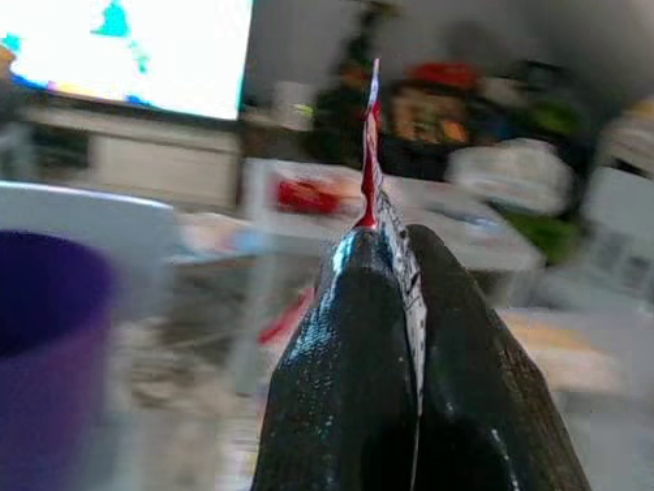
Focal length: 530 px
Question: From where this photo was taken, how far away is the surface at column 448, row 265?
Answer: Close to 7.5 centimeters.

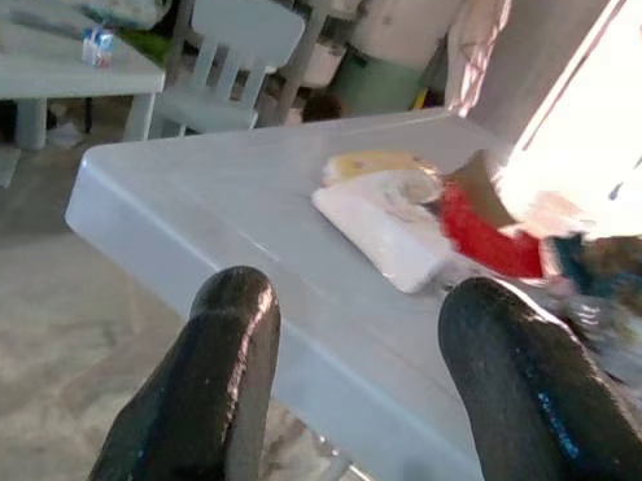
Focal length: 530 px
Question: From where this photo was taken, how far away is the surface at column 230, row 311?
Answer: Close to 8.0 centimeters.

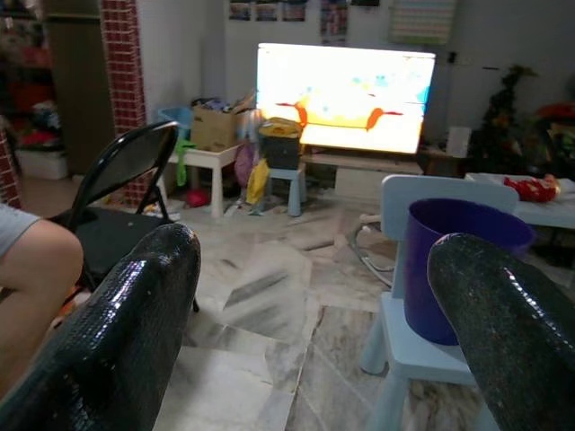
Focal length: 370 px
Question: From where this photo was taken, how far away is the surface at column 207, row 357?
Answer: Close to 118.4 centimeters.

